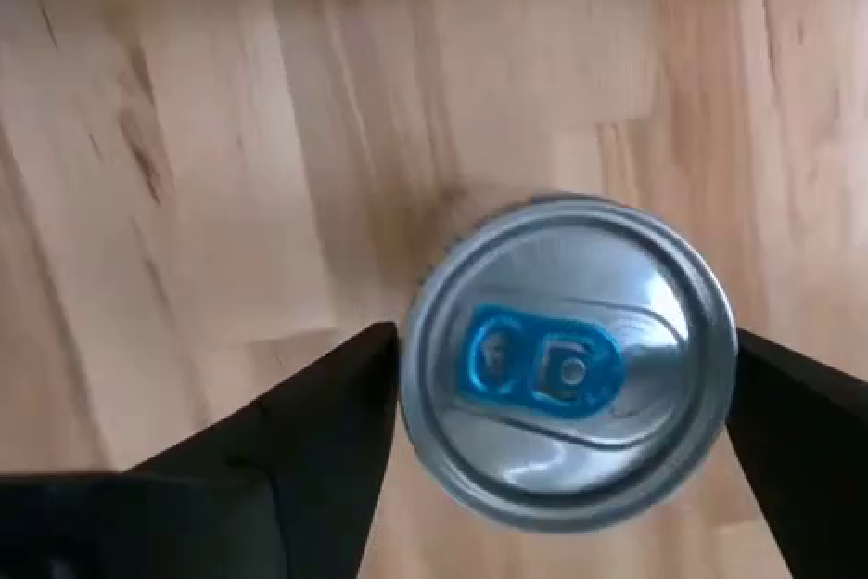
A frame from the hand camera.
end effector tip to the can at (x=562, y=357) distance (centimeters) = 2.1
